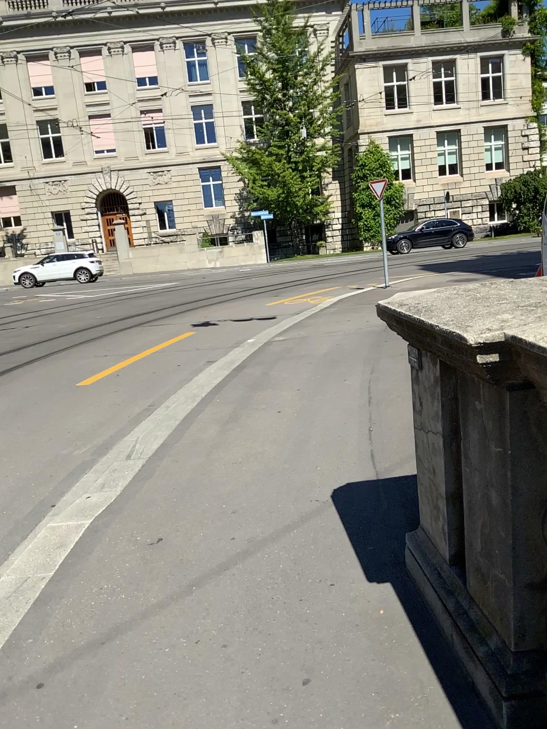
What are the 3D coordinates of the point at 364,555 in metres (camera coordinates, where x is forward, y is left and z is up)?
(2.50, -0.37, -0.80)

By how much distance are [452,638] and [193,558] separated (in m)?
1.19

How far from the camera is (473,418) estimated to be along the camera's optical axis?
1.61 meters

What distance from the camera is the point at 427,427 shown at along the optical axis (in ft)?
6.40

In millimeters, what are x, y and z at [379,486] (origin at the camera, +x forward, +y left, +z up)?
(3135, -539, -644)

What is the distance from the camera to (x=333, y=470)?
3510mm

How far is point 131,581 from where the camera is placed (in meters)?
2.51

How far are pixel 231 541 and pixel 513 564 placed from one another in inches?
58.5

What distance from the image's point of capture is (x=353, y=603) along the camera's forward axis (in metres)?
2.19

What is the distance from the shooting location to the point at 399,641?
197 centimetres

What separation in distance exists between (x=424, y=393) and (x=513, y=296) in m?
0.42

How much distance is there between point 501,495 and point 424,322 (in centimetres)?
48

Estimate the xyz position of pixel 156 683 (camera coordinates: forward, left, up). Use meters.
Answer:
(1.91, 0.37, -1.01)

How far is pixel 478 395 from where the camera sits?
61.0 inches

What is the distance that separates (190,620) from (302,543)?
620mm

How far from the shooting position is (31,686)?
1.97 m

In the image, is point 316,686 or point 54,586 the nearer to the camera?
point 316,686

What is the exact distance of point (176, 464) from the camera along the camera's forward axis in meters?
3.81

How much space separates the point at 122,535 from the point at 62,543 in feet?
1.55
